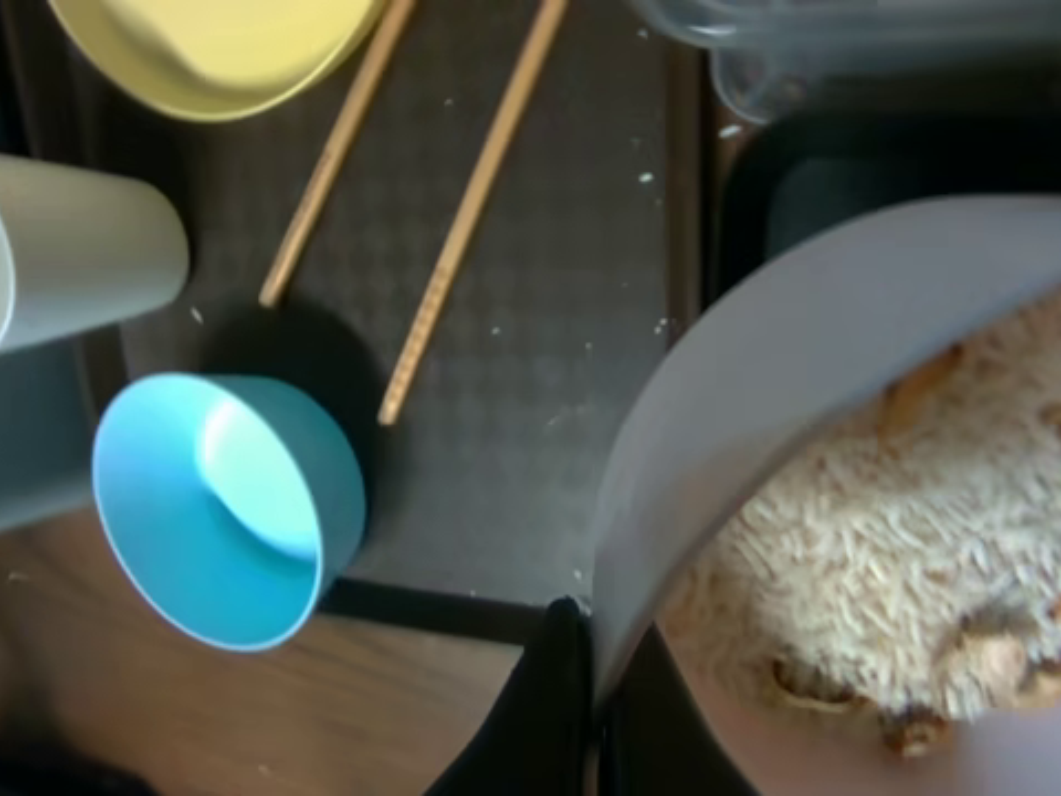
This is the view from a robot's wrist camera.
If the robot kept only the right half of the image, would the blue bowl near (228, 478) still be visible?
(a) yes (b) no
(b) no
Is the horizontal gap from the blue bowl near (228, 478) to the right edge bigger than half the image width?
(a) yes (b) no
(a) yes
